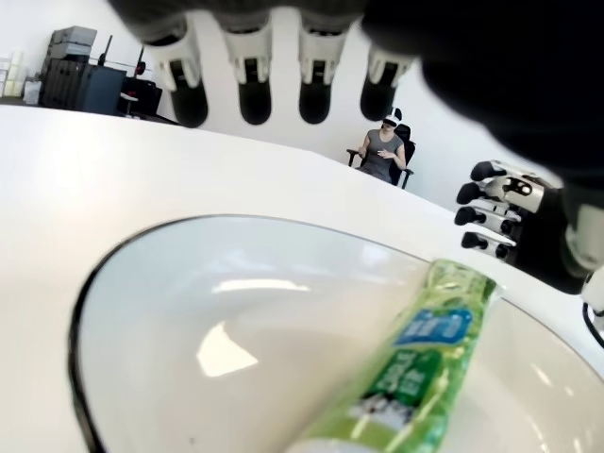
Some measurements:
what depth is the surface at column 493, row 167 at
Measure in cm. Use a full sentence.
Seen from the camera, the surface at column 493, row 167 lies at a depth of 23.6 centimetres.
